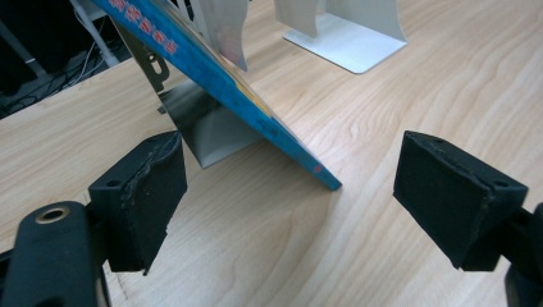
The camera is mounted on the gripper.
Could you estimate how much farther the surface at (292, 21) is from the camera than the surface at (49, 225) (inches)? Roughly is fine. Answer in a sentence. The gap is 11 inches.
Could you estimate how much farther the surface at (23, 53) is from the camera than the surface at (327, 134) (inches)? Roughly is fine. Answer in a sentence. The gap is 51 inches.
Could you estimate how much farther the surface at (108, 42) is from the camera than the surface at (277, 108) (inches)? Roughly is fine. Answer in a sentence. The gap is 55 inches.
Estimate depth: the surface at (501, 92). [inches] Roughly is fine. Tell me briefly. Looks like 10 inches.
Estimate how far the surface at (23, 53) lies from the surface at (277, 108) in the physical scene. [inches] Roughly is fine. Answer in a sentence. It's about 77 inches.
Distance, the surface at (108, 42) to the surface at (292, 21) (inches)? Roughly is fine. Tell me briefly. Straight line: 69 inches.
